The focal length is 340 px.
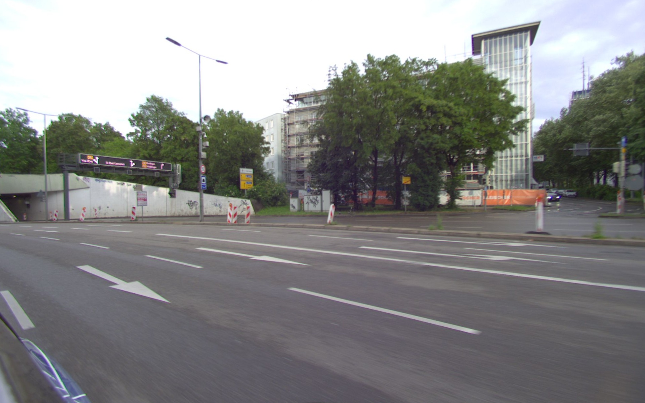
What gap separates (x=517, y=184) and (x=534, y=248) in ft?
139

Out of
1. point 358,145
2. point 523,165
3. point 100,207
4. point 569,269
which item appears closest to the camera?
point 569,269

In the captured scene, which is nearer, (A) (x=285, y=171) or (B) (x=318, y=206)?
(B) (x=318, y=206)

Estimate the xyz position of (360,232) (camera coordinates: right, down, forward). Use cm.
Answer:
(169, 123, 1320)

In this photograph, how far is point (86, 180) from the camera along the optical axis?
55.3 meters

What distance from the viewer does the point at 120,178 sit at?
56.1 meters

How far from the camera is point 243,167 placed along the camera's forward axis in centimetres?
4287

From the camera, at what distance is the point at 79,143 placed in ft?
211

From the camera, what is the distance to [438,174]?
3001cm

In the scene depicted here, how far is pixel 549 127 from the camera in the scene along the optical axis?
67530 millimetres

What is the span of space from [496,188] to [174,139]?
47.2m

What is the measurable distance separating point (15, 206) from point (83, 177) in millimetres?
27704

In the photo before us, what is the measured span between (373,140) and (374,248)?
20.7 metres

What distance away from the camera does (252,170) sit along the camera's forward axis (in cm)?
4103

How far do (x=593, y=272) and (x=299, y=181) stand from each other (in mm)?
56240

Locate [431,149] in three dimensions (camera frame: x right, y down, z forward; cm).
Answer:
(961, -414, 2817)

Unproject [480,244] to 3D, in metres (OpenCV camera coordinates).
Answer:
(4.66, 1.22, 9.56)

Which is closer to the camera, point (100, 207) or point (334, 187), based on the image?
point (334, 187)

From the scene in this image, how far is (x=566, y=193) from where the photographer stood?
221 feet

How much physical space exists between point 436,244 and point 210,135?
3553cm

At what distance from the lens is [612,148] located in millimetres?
47438

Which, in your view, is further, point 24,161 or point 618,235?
point 24,161

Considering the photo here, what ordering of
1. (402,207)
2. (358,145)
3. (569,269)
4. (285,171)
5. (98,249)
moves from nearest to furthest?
1. (569,269)
2. (98,249)
3. (358,145)
4. (402,207)
5. (285,171)
